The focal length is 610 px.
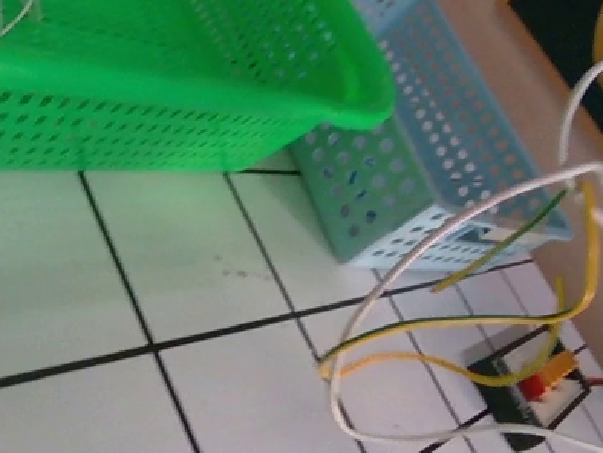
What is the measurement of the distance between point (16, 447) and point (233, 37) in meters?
0.292

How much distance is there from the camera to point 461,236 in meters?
0.408

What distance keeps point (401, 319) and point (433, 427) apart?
0.249ft

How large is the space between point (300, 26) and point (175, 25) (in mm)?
92

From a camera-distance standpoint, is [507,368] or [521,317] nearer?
[507,368]

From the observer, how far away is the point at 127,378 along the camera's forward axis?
245 mm

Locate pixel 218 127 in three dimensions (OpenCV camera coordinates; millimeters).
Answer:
(-39, -46, 286)

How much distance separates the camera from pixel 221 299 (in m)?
0.308

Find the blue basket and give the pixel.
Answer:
[420,144]

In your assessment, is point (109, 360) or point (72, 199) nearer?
point (109, 360)

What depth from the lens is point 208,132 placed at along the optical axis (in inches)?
11.38

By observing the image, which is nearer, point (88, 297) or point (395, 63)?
point (88, 297)

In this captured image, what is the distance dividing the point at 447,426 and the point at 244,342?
16.0 cm

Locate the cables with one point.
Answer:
(435, 360)

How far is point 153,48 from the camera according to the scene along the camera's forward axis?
387 mm

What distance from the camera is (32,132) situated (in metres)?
0.225

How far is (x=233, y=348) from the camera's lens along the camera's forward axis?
29.5 cm

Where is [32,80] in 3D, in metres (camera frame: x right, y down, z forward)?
(-0.077, -0.042, 0.172)

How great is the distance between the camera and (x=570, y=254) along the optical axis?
68.7 cm
